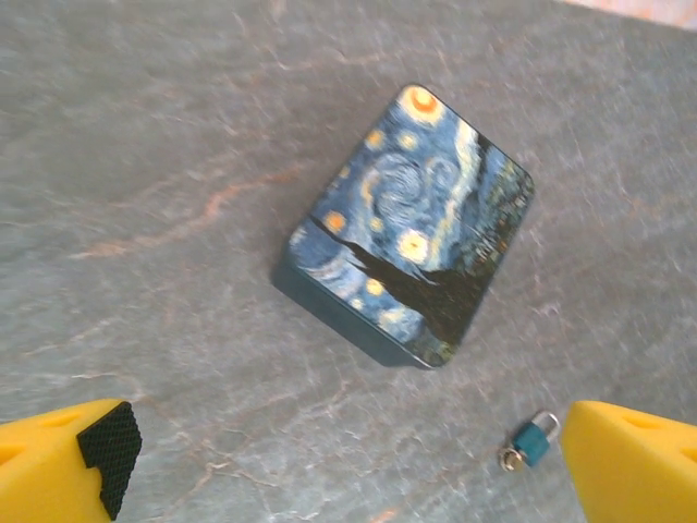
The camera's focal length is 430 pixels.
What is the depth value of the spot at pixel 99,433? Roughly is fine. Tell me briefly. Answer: The distance from the camera to the spot at pixel 99,433 is 3 in.
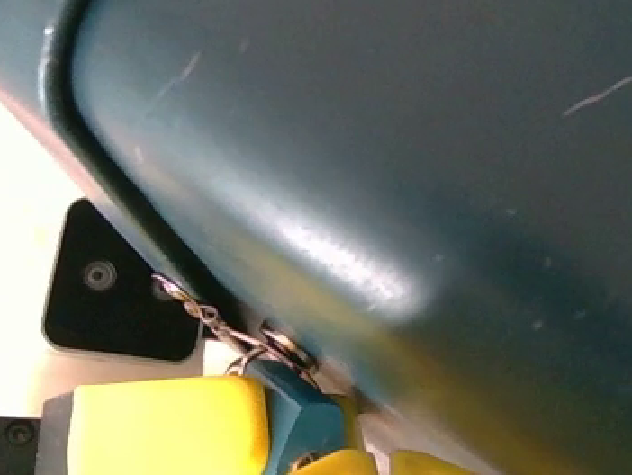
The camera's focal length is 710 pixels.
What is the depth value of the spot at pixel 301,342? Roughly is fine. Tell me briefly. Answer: The distance from the camera to the spot at pixel 301,342 is 4 in.
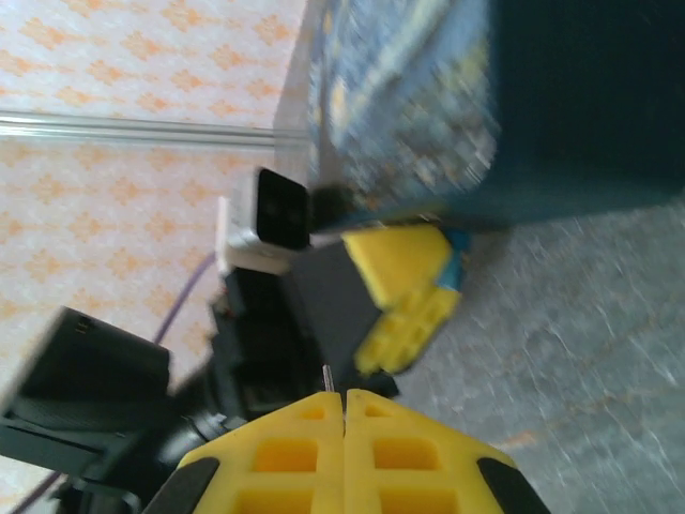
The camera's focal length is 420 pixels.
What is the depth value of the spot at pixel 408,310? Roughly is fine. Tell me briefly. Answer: The distance from the camera to the spot at pixel 408,310 is 7 in.
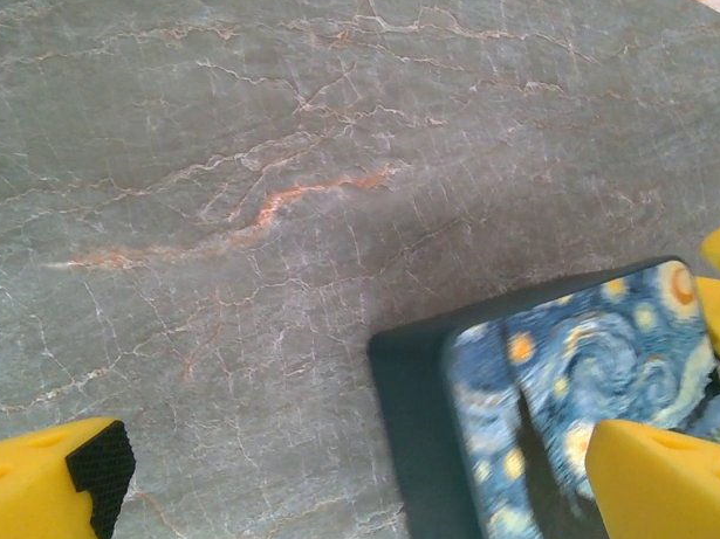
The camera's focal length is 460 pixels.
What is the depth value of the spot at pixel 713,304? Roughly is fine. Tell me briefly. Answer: The distance from the camera to the spot at pixel 713,304 is 10 in.
